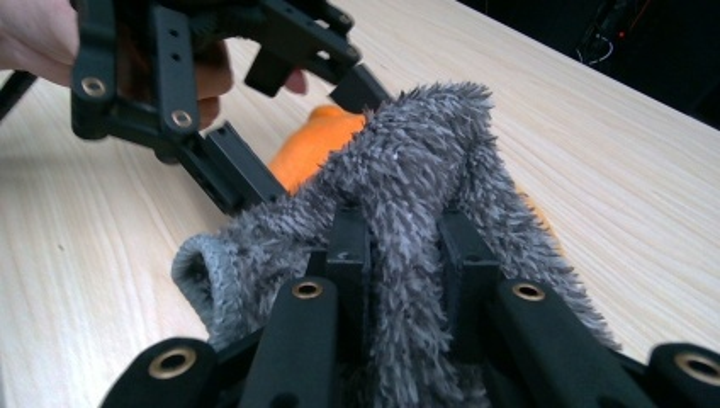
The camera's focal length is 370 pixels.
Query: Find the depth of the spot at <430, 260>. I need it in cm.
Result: 7.9 centimetres
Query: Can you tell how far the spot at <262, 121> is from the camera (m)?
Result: 0.309 metres
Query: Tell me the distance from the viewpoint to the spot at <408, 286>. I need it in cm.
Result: 7.6 centimetres
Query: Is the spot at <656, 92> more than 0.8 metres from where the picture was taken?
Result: yes
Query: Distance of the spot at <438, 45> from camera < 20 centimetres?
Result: no
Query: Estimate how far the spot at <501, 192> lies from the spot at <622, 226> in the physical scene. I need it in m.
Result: 0.236 metres
